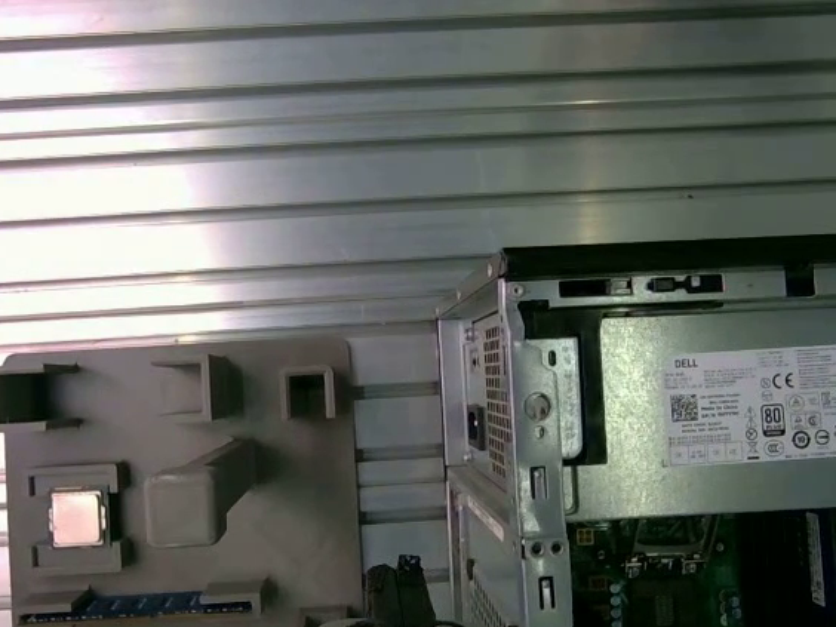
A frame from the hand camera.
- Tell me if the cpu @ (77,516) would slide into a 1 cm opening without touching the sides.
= No
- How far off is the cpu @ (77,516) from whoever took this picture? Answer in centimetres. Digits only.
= 35.3
